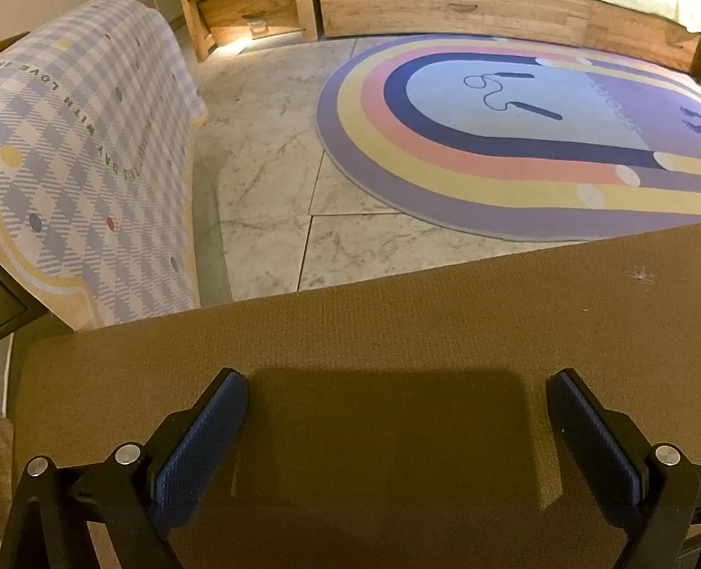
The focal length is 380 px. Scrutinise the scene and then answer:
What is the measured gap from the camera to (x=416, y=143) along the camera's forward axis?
0.671 metres

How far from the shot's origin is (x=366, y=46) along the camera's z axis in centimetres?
101.4

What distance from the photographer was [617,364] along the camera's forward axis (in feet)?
0.352

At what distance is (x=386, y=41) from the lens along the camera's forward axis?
1.024 metres

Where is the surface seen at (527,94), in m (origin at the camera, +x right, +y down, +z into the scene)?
(0.418, -0.461, 0.754)

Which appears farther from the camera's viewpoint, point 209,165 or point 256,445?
point 209,165

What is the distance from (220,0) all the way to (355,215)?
1208mm

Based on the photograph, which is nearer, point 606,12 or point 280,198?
point 280,198

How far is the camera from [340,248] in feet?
1.792

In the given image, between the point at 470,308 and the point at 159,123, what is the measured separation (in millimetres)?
397

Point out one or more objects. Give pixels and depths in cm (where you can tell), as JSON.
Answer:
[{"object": "round rug", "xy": [546, 131], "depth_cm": 66.0}, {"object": "checked cloth", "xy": [76, 143]}]

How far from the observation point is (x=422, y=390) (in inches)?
4.52

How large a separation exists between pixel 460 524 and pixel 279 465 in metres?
0.057

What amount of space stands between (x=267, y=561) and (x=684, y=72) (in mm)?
1808

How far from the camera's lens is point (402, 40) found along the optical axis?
3.342 ft

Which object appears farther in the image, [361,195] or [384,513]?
[361,195]

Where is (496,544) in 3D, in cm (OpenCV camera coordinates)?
(3.8, 7.4, 8.2)

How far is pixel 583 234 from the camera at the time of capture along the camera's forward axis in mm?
501
